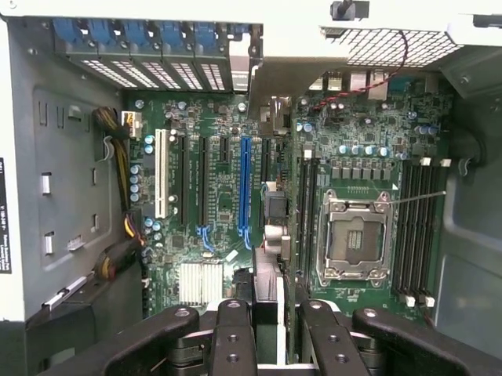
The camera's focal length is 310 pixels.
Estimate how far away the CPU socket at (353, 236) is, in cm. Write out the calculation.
Physical size ≈ 8.3 cm
Edges: (352, 280), (355, 201)
Size in the image = √((355 - 352)² + (280 - 201)²) = 79 px
Depth = focal length × physical size / size in the image = 310 × 8.3 / 79 = 32.6 cm
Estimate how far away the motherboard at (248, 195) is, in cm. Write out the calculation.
Physical size ≈ 31.4 cm
Edges: (130, 194), (441, 198)
Size in the image = √((441 - 130)² + (198 - 194)²) = 311 px
Depth = focal length × physical size / size in the image = 310 × 31.4 / 311 = 31.3 cm
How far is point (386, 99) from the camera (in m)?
0.304
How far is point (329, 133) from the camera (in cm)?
30.6
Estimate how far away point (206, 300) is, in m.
0.317
